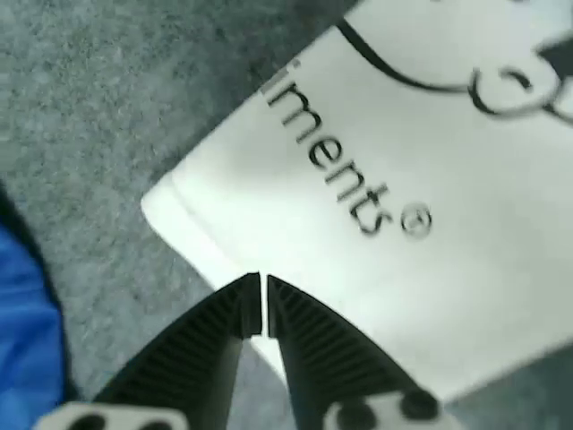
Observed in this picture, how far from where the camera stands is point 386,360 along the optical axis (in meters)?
0.094

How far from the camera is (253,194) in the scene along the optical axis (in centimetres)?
16.3

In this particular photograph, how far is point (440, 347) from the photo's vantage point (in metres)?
0.179

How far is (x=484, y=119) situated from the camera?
148mm

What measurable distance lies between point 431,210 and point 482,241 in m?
0.024

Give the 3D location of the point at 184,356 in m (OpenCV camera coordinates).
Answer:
(-0.022, 0.034, 0.095)

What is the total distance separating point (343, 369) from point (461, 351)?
0.112 m

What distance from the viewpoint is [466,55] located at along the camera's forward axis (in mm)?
141

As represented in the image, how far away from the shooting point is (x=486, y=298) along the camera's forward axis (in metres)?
0.170

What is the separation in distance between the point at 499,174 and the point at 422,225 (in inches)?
1.31

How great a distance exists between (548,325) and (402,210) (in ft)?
0.274

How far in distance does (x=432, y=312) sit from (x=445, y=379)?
0.037 m

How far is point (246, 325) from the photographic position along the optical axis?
0.121 metres

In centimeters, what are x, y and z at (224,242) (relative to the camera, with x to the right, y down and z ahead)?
(-2.3, 1.3, 17.0)

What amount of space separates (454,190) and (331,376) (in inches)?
3.80

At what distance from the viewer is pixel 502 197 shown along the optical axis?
156 millimetres

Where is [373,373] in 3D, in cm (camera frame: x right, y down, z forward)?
(2.1, 3.6, 9.0)

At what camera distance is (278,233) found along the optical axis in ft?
0.549
